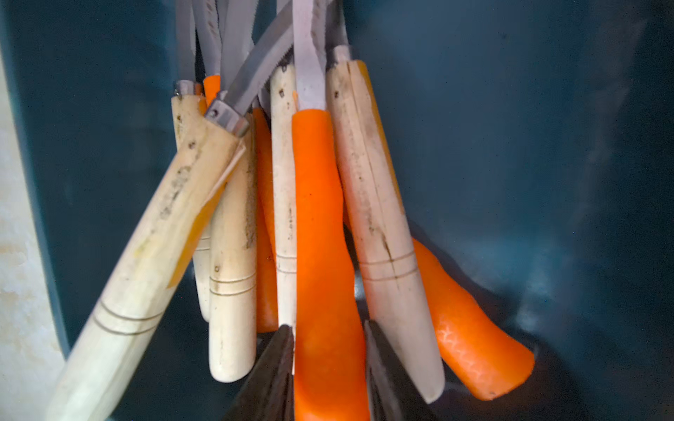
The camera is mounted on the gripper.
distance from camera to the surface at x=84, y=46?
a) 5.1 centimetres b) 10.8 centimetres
b
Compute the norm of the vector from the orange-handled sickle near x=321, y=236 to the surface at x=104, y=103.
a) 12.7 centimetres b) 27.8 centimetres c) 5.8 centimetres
a
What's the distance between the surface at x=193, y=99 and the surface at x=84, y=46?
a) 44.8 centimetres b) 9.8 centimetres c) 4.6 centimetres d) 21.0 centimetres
c
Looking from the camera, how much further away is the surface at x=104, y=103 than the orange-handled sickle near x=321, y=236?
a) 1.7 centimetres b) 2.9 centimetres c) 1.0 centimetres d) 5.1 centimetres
b
